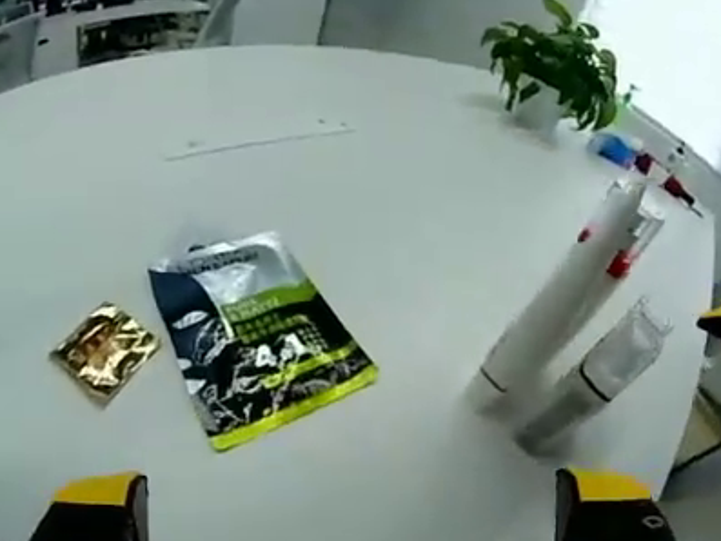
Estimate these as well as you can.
What is the Euclidean distance between the potted plant near x=558, y=62 and the gold foil packet near x=104, y=351? Answer in a sentence.

The direct distance between the potted plant near x=558, y=62 and the gold foil packet near x=104, y=351 works out to 37.4 inches.

What is the Euclidean distance between the tube near x=540, y=320 and the dark green sachet near x=258, y=342? Answer in a sentence.

The direct distance between the tube near x=540, y=320 and the dark green sachet near x=258, y=342 works out to 6.9 inches.

What is the Euclidean distance between the white table near x=364, y=193 and the surface at x=318, y=6? Answer in a sentence.

The direct distance between the white table near x=364, y=193 and the surface at x=318, y=6 works out to 114.8 inches.

What is the Euclidean distance between the surface at x=636, y=334 and the surface at x=503, y=383? Answer in a sentence.

The direct distance between the surface at x=636, y=334 and the surface at x=503, y=383 works out to 3.6 inches.

What is the Euclidean distance between the surface at x=469, y=216 and the surface at x=456, y=282? Answer in a sentence.

The direct distance between the surface at x=469, y=216 and the surface at x=456, y=282 works out to 5.0 inches.

What is the Euclidean distance between the surface at x=315, y=316 and the surface at x=133, y=149? Answer in a sentence.

The direct distance between the surface at x=315, y=316 and the surface at x=133, y=149 works out to 13.0 inches.

I'm trying to figure out if the tube near x=540, y=320 or the potted plant near x=558, y=62 is closer to the camera. Which? Answer in a sentence.

The tube near x=540, y=320 and the potted plant near x=558, y=62 differ in depth, and the closer of them is the tube.

